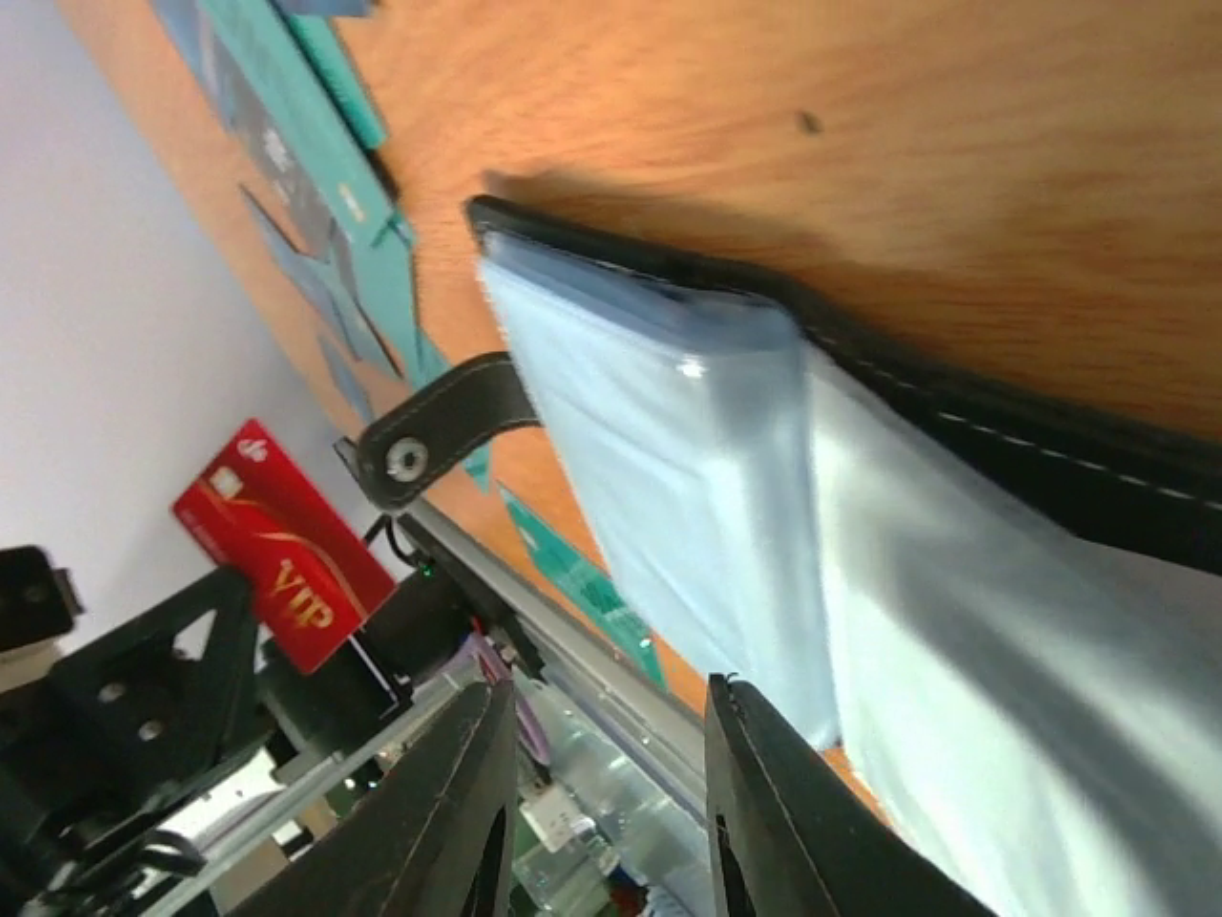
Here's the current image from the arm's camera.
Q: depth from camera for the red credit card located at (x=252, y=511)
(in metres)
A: About 0.283 m.
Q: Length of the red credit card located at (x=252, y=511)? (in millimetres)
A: About 85 mm.
